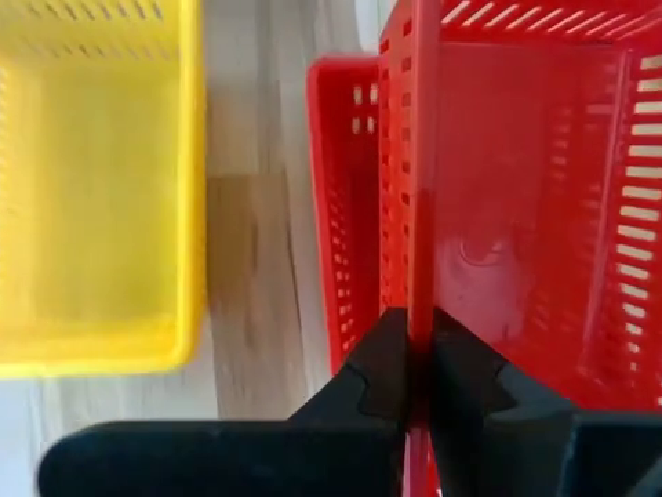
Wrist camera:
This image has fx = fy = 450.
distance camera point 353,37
0.246 m

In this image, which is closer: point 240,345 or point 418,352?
point 418,352

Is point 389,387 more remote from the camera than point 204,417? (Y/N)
N

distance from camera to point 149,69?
0.241 m

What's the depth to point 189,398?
0.226 m

